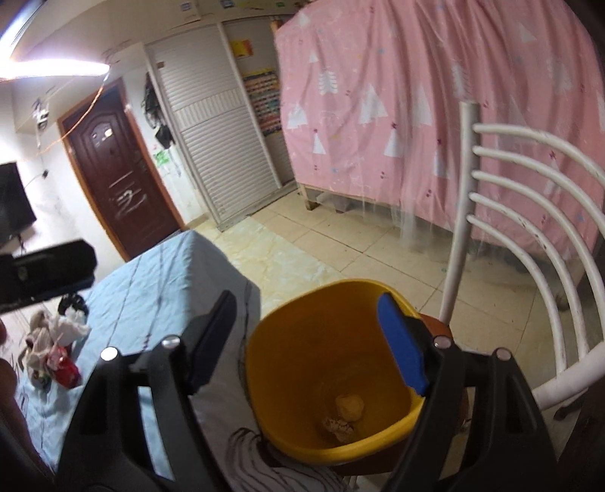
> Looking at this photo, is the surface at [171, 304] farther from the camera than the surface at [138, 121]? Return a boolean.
false
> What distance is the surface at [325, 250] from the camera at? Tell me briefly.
1.44 m or so.
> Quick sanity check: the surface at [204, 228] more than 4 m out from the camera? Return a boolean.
false
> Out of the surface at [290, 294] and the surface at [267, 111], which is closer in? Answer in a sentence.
Pretty sure it's the surface at [290, 294].
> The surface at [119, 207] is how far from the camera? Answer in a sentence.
I'd estimate 1.95 m.
